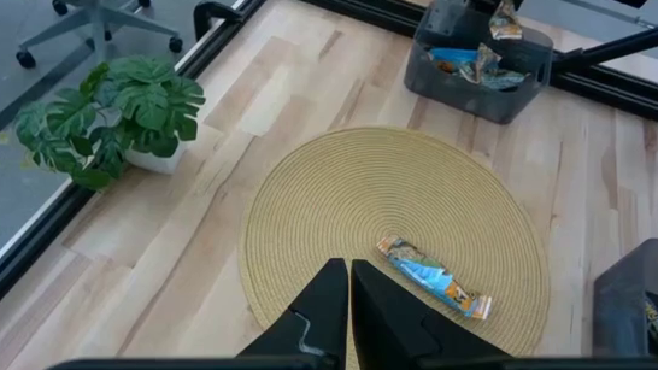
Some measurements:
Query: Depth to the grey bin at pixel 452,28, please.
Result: I'd say 63.8cm.
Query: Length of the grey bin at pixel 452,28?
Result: 21.7cm or so.
